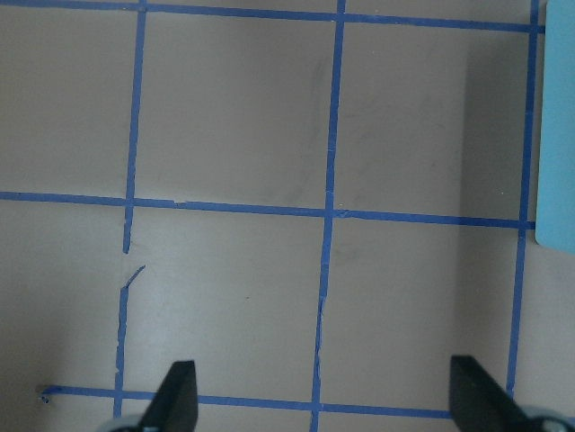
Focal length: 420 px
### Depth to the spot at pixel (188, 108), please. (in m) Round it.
Approx. 0.51m.

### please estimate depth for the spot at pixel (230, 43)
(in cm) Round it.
Approx. 51cm.

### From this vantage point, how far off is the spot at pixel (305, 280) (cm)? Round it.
Approx. 51cm.

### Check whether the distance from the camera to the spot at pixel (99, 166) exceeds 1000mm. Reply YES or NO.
NO.

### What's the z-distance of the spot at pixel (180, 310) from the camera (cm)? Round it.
Approx. 52cm.

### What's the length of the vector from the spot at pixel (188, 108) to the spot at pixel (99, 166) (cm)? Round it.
Approx. 13cm.

